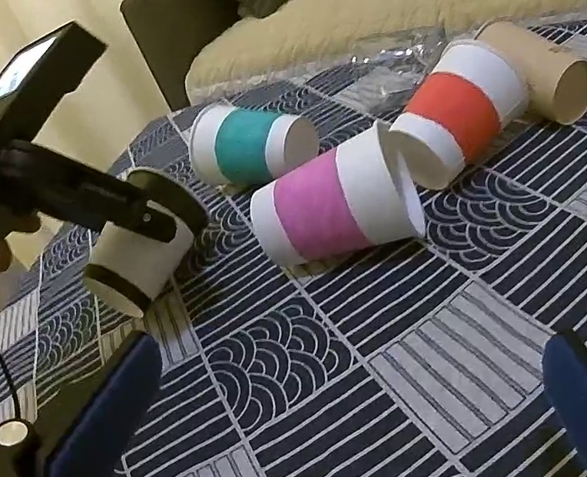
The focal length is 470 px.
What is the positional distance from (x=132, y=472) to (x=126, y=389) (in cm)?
18.2

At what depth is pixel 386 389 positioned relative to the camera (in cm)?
21.9

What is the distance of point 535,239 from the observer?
0.243m

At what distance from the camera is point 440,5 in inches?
29.41

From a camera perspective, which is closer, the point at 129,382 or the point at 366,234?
the point at 129,382

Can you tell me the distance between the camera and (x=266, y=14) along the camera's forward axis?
100.7 cm

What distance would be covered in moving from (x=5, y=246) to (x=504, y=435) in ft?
0.880

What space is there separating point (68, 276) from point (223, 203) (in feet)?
0.609

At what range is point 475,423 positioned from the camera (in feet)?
0.599

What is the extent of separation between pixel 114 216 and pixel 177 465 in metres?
0.141

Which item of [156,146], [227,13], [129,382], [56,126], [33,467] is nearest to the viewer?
[33,467]

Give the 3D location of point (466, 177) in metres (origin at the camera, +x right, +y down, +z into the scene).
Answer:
(0.119, -0.041, 0.307)

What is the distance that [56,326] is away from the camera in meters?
0.385

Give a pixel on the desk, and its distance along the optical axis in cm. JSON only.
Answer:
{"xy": [507, 350], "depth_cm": 20.2}

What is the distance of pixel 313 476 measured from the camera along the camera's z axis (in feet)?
0.652

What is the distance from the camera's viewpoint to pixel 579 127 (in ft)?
0.955

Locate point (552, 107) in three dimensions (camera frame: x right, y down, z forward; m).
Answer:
(0.178, -0.089, 0.282)

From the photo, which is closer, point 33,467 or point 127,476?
point 33,467
